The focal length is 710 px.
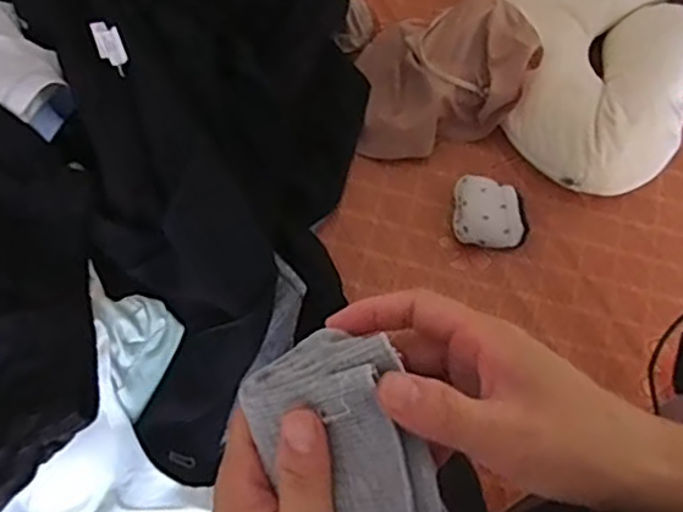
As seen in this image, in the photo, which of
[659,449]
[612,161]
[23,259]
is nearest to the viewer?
[659,449]

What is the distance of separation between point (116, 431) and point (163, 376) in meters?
0.06

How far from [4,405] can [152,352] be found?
129 millimetres

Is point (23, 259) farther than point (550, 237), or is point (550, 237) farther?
point (550, 237)

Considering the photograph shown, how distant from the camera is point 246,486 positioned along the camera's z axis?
0.30 metres

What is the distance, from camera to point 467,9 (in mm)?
806

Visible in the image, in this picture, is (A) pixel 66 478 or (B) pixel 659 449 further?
(A) pixel 66 478

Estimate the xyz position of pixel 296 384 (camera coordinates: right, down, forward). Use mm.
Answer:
(-17, 47, 284)

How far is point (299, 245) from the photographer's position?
2.487ft

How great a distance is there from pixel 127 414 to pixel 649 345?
21.40 inches

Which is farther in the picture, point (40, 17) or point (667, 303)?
point (667, 303)

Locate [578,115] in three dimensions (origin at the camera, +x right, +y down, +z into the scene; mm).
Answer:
(270, -162, 789)

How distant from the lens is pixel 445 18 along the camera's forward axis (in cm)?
81.1

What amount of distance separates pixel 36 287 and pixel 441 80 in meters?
0.47

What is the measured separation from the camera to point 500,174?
33.36 inches

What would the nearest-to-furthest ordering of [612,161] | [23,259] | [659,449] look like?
[659,449]
[23,259]
[612,161]

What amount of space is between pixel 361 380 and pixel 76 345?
41.9 cm

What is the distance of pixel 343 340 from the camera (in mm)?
317

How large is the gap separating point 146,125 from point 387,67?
318mm

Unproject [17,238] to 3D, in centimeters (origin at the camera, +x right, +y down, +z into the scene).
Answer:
(-28.5, -1.9, 63.2)

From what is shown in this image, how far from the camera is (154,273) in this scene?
0.67 m

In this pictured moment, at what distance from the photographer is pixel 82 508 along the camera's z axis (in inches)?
25.52

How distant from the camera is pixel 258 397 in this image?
29.2cm
